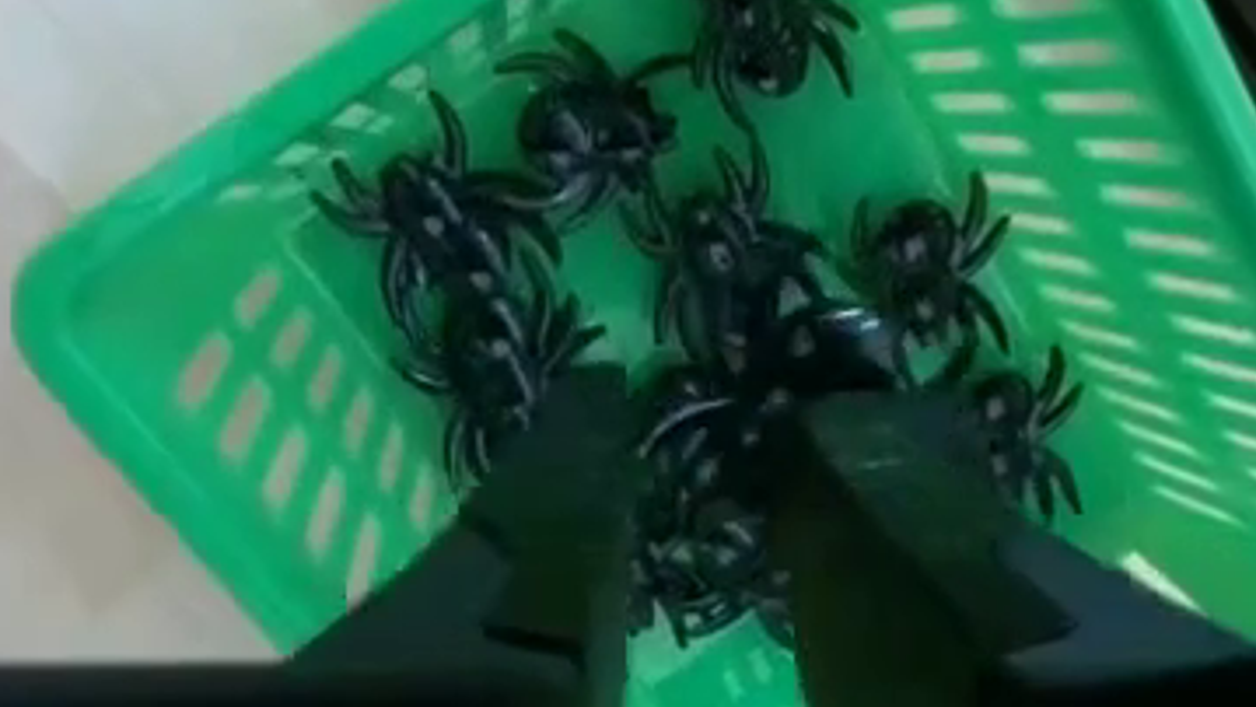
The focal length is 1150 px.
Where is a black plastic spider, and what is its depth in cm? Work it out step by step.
Location: (771, 22)
Edge pixels: (700, 23), (839, 3)
Span in pixels = sqrt((839 - 700)^2 + (23 - 3)^2) = 140 px
Actual span ≈ 2.0 cm
Depth = focal length * actual span / span in pixels = 1150 * 2.0 / 140 = 16.4 cm
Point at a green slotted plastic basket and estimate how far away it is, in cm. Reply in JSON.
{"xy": [1040, 68], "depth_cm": 14.0}
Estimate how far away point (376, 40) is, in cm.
10.2
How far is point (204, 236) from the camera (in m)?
0.12
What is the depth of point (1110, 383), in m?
0.18
